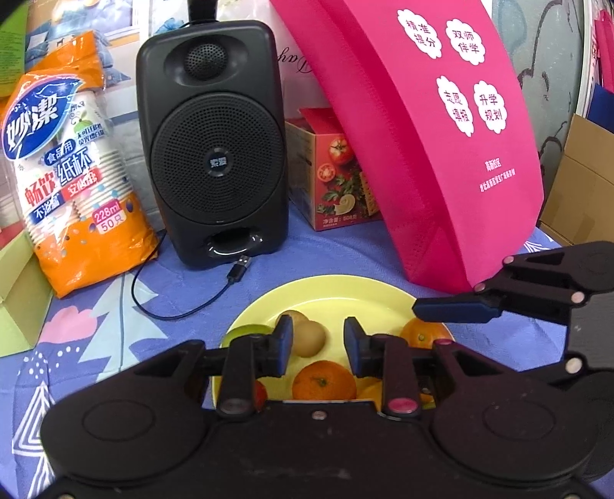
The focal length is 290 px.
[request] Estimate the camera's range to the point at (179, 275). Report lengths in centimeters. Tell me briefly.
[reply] In this image, the depth of the point at (179, 275) is roughly 26.5 cm.
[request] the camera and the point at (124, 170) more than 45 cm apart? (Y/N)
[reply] N
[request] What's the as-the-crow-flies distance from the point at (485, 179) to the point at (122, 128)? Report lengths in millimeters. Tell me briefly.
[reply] The 3D distance between the point at (485, 179) and the point at (122, 128) comes to 413 mm.
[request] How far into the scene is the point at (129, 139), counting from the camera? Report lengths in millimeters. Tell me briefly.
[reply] The camera sees the point at (129, 139) at a depth of 268 mm.
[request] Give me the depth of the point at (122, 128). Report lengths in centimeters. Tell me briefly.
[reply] Seen from the camera, the point at (122, 128) lies at a depth of 25.5 cm.
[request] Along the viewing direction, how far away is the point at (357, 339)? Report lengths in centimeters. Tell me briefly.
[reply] The distance between the lens and the point at (357, 339) is 11.5 cm.
